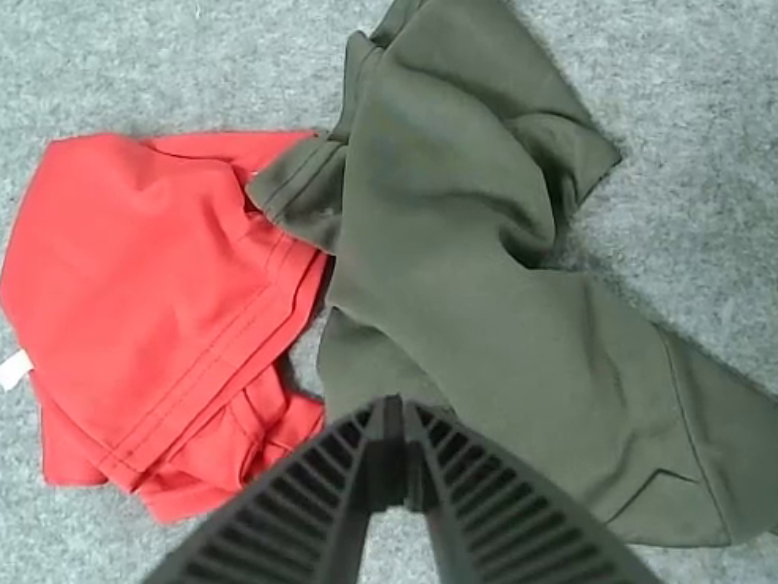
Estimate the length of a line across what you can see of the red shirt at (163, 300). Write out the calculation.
Actual size ≈ 18.6 cm
Endpoints: (161, 138), (167, 522)
Size in pixels = √((167 - 161)² + (522 - 138)²) = 384 px
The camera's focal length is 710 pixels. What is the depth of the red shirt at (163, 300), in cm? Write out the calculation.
Depth = focal length × actual size / size in pixels = 710 × 18.6 / 384 = 34.4 cm
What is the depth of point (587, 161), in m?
0.30
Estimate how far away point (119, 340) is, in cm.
31.6
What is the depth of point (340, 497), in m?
0.10
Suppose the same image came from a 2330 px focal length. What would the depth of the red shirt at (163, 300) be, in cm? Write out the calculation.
Depth = focal length × actual size / size in pixels = 2330 × 18.6 / 384 = 112.9 cm
